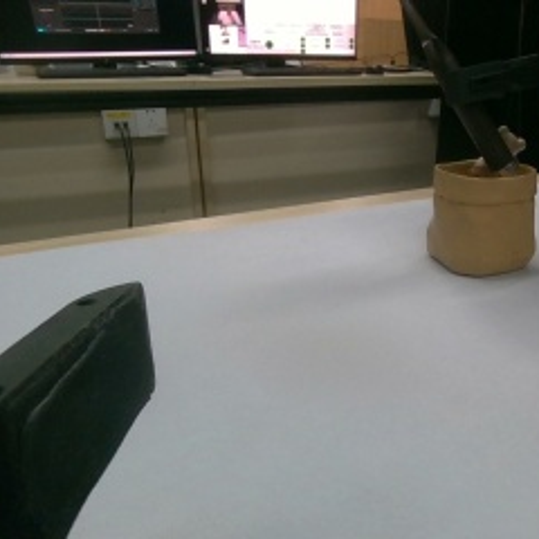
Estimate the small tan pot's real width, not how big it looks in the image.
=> 3.0 inches
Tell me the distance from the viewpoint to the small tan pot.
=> 14.4 inches
